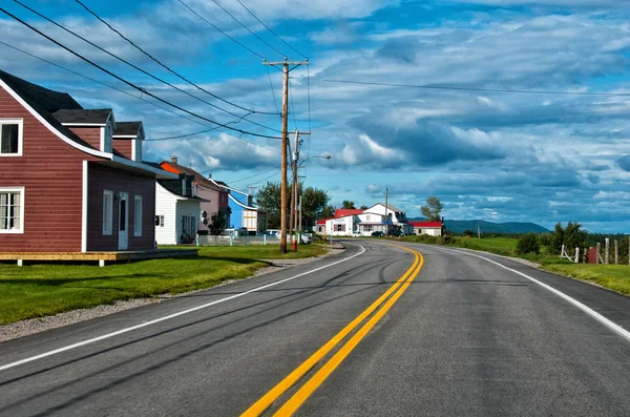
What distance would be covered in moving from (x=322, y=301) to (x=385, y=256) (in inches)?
1024

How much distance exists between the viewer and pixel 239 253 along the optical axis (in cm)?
3966

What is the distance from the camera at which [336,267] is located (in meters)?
29.0

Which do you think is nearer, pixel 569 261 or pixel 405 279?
pixel 405 279

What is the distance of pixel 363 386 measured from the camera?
276 inches

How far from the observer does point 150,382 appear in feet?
23.9

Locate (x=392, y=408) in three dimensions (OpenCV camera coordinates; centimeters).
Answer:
(68, 176, 618)

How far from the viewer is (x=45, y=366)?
8.32m

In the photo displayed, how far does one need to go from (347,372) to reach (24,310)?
825 centimetres

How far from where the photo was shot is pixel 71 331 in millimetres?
11281

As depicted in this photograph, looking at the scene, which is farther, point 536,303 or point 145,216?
point 145,216

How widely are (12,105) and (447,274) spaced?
17455 millimetres

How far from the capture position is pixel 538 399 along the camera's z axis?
660cm

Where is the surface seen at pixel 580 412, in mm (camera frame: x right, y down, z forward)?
(2325, 1787, 6156)

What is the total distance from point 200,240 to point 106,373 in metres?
47.5

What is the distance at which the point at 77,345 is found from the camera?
9.79 meters

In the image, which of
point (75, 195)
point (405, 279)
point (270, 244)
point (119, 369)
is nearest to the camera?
point (119, 369)

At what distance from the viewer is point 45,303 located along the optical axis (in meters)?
14.3

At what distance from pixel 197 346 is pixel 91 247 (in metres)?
19.4

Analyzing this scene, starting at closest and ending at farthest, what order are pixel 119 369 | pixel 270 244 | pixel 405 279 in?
pixel 119 369, pixel 405 279, pixel 270 244

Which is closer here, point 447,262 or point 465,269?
point 465,269

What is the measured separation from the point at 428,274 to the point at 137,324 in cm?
1387

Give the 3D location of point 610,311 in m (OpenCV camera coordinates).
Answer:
(5.77, 2.01, 13.71)
